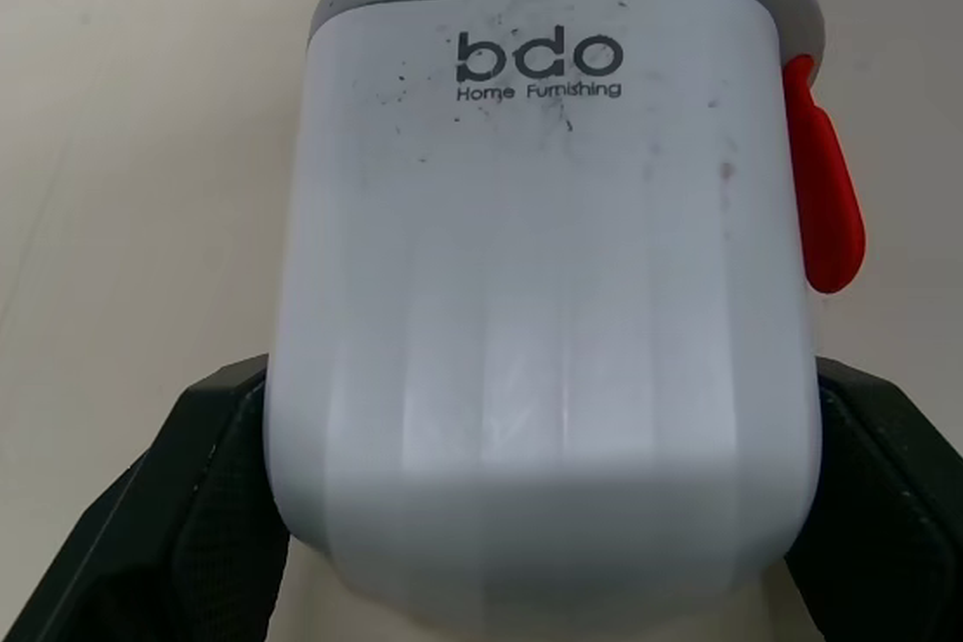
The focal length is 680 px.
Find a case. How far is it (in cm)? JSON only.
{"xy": [552, 261], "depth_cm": 6.9}
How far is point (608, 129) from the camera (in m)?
0.07
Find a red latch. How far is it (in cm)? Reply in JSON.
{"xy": [823, 189], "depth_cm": 8.7}
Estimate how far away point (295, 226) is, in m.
0.08
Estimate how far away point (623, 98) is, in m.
0.07
